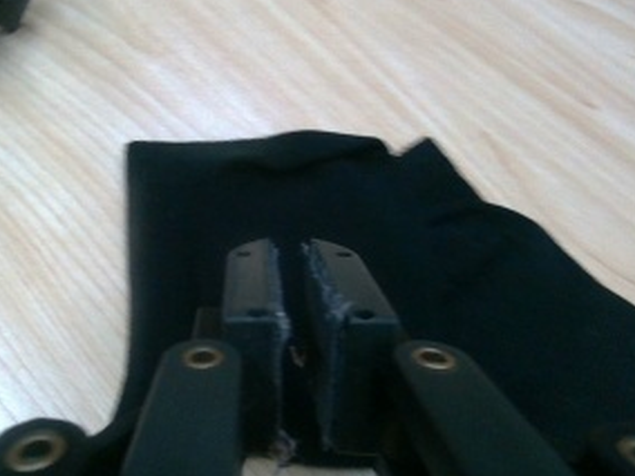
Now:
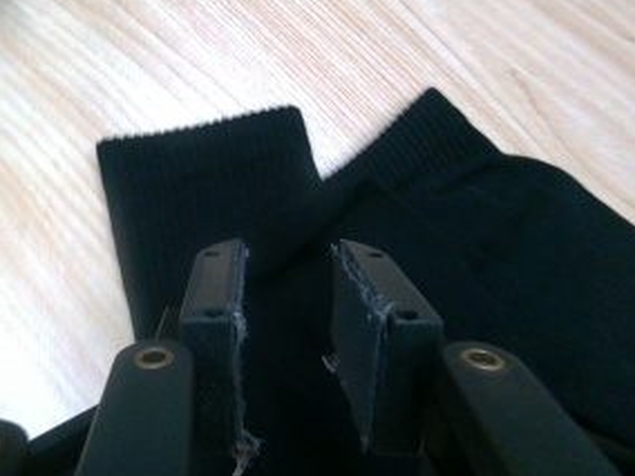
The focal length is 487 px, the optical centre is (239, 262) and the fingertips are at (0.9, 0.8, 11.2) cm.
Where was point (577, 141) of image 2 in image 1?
[545, 199]
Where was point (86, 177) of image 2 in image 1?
[88, 230]
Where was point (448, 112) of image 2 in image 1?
[437, 161]
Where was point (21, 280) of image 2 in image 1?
[26, 331]
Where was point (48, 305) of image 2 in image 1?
[52, 355]
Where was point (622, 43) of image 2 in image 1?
[582, 109]
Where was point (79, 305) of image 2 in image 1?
[81, 355]
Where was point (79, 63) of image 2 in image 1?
[84, 124]
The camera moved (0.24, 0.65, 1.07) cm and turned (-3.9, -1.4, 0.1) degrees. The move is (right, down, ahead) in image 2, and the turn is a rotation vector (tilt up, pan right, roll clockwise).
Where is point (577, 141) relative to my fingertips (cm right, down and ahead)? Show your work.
In image 1: (545, 199)
Lens distortion: small
Without the rotation = (545, 199) rotated by (3.9, 1.4, -0.1) degrees = (565, 163)
Disparity in y = 163 - 141 = 22 px
Pixels from centre = 163 - 262 = -99 px
Depth = (focal length * move down - pixels from centre * move ahead) / disparity = (487 * 0.65 - (-99) * 1.07) / 22 = (316.55 - (-105.93)) / 22 = 422.48 / 22 = 19.2 cm
Right of the camera: about 13.5 cm
Down from the camera: about -4.8 cm
Offset = (right, down, depth) - fingertips = (13.5, -4.8, 19.2) - (0.9, 0.8, 11.2) = (12.6, -5.6, 8.0) cm
Would the fingertips close on that exact spot? no
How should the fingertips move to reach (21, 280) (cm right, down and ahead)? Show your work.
In image 1: (26, 331)
Lens distortion: small
Without the rotation = (26, 331) rotated by (3.9, 1.4, -0.1) degrees = (42, 297)
Disparity in x = 42 - 21 = 21 px
Pixels from centre = 42 - 239 = -197 px
Depth = (focal length * move right - pixels from centre * move ahead) / disparity = (487 * 0.24 - (-197) * 1.07) / 21 = (116.88 - (-210.79)) / 21 = 327.67 / 21 = 15.6 cm
Right of the camera = (x - centre x) * depth / focal length = (21 - 239) * 15.6 / 487 = -7.0 cm
Down from the camera = (y - centre y) * depth / focal length = (280 - 262) * 15.6 / 487 = 0.6 cm
Offset = (right, down, depth) - fingertips = (-7.0, 0.6, 15.6) - (0.9, 0.8, 11.2) = (-7.9, -0.2, 4.4) cm
Would the fingertips close on that exact spot? no
